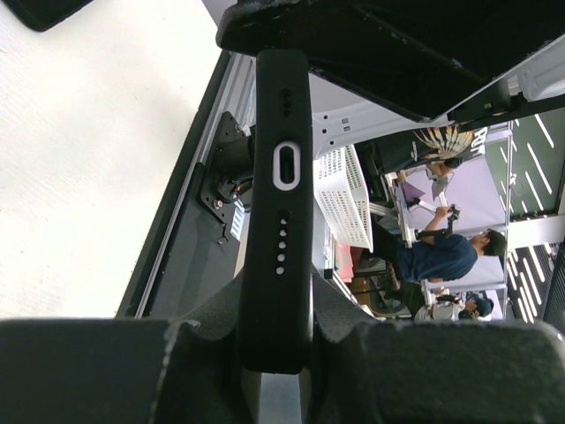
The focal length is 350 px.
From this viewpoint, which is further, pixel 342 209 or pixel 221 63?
pixel 342 209

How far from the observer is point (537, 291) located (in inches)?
161.79

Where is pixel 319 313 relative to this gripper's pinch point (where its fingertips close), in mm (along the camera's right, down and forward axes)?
(10, 5, -68)

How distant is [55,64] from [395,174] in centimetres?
282.7

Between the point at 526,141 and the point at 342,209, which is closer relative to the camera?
the point at 342,209

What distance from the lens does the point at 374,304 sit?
13.263 ft

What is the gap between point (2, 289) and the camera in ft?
0.844

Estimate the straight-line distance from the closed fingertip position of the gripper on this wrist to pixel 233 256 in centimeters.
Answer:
40.3

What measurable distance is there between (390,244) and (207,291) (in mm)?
3014

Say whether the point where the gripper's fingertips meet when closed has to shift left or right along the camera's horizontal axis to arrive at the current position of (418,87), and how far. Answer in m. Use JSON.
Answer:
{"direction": "right", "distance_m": 0.047}

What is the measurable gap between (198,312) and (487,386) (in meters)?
0.065

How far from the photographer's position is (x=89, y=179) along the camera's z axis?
34.0cm

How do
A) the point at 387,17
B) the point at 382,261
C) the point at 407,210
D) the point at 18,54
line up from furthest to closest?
the point at 407,210
the point at 382,261
the point at 18,54
the point at 387,17

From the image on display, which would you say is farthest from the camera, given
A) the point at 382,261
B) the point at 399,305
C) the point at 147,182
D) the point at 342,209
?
the point at 399,305

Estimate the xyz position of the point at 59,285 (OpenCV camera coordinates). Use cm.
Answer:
(-19.4, 5.9, 29.6)

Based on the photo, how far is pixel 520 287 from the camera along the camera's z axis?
4.212 m

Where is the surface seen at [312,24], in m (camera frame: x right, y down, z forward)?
(0.007, -0.052, 0.092)

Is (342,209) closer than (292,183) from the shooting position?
No

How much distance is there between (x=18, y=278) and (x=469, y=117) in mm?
475

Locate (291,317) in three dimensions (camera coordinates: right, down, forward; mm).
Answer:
(1, 18, 62)

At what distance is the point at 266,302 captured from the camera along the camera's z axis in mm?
63

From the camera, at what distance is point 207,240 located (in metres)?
0.490

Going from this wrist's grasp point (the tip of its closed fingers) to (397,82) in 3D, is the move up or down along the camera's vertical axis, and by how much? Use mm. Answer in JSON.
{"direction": "up", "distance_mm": 62}

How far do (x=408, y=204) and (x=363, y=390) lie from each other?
13.445 feet

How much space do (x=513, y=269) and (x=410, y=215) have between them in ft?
5.928

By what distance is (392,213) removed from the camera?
11.262 feet

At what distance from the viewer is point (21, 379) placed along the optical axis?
0.031 meters
